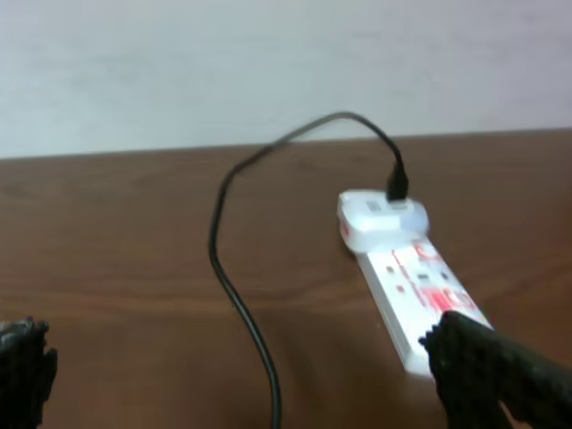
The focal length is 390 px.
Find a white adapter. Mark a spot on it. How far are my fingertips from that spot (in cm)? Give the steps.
Where the fingertips would meet: pixel (229, 354), depth: about 9.5 cm
White adapter: pixel (417, 290), depth: about 28.5 cm
Ahead = object depth - fingertip depth = 28.5 - 9.5 = 19.0 cm
Right of the fingertips: about 13.9 cm
Down from the fingertips: about 2.2 cm
Total distance = sqrt(ahead^2 + right^2 + down^2) = sqrt(19.0^2 + 13.9^2 + 2.2^2) = 23.6 cm
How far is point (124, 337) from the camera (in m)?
0.304
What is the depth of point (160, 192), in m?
0.498
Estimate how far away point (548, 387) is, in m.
0.061
